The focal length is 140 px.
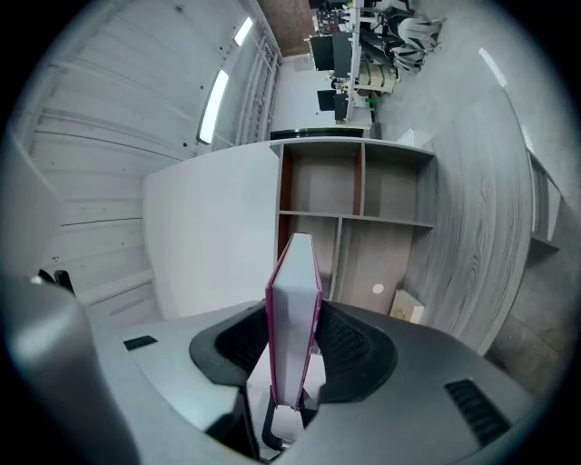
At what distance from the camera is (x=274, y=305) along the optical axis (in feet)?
0.255

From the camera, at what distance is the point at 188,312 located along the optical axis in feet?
1.117
